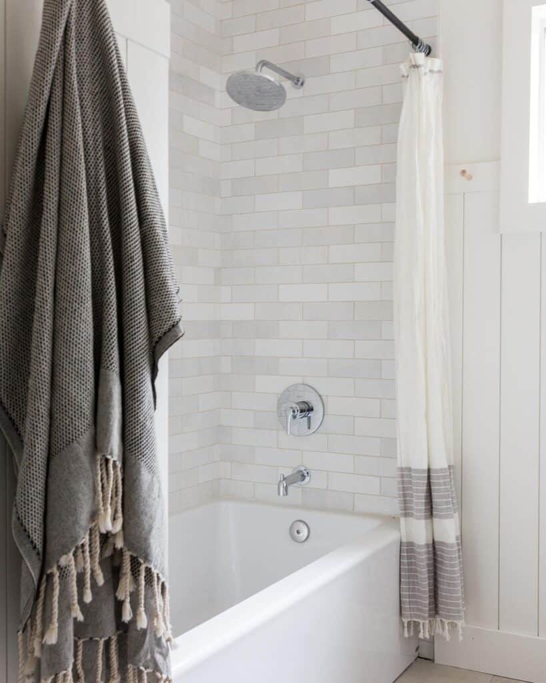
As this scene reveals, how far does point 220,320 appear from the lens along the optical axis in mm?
3072

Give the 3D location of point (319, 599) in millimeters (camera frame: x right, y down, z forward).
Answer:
(125, 701, 2053)

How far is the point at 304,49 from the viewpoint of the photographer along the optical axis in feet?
9.45

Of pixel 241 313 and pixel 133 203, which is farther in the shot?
pixel 241 313

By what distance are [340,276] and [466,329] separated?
0.51m

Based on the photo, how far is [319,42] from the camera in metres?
2.85

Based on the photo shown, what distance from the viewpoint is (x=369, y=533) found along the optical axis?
251cm

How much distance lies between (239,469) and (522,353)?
1.20 metres

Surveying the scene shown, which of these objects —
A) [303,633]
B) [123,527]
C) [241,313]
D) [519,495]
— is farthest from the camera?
[241,313]

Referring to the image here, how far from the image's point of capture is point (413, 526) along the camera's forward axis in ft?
8.07

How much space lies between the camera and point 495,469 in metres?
2.56

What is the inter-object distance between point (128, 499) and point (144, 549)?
0.08 metres

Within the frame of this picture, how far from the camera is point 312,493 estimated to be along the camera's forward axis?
9.41 ft

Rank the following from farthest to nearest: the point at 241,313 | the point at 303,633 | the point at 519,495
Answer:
the point at 241,313, the point at 519,495, the point at 303,633

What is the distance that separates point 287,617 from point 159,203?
3.70ft

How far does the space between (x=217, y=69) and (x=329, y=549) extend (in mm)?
1920

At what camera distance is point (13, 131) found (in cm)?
125

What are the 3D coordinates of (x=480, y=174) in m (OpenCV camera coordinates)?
(0.71, -0.57, 2.58)

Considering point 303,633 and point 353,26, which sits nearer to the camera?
point 303,633

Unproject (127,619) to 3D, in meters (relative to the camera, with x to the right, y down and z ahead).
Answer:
(-0.22, 0.43, 1.16)

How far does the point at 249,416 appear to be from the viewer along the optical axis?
3.01 meters

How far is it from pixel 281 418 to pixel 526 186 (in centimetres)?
122
